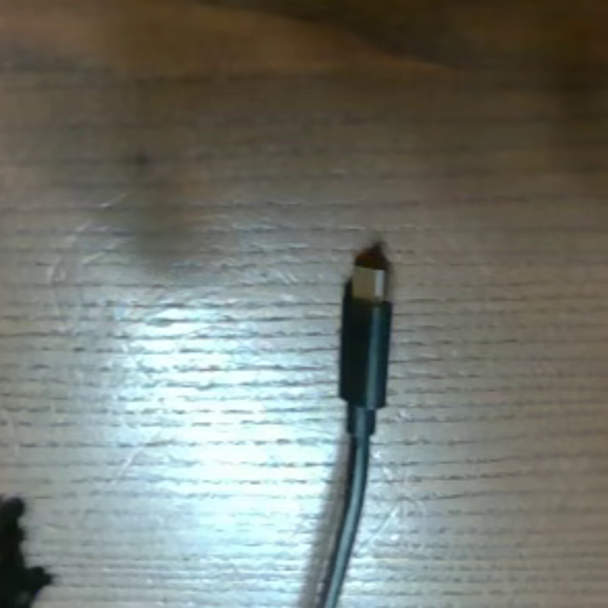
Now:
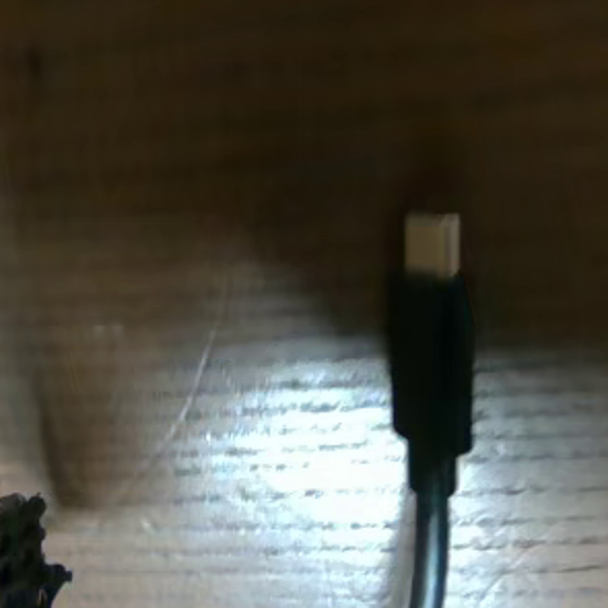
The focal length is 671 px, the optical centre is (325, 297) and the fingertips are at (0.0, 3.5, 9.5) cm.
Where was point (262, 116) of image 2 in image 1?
[279, 205]
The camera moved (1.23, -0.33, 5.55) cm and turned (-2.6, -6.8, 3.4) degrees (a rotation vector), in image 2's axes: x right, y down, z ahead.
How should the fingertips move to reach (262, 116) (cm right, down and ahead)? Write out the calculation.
Same point in image 1: (279, 205)
Lens distortion: small
Corrected for the turn = (279, 205) rotated by (2.6, 6.8, -3.4) degrees = (352, 174)
Shift in x = 352 − 262 = 90 px
Pixels from centre = 352 − 325 = 27 px
Depth = (focal length × move right − pixels from centre × move ahead) / shift = (671 × 1.23 − 27 × 5.55) / 90 = (825.33 − 149.85) / 90 = 675.48 / 90 = 7.5 cm
Right of the camera = (x − centre x) × depth / focal length = (262 − 325) × 7.5 / 671 = -0.7 cm
Down from the camera = (y − centre y) × depth / focal length = (116 − 297) × 7.5 / 671 = -2.0 cm
Offset = (right, down, depth) − fingertips = (-0.7, -2.0, 7.5) − (0.0, 3.5, 9.5) = (-0.7, -5.5, -2.0) cm
Is that point where the fingertips would close? no
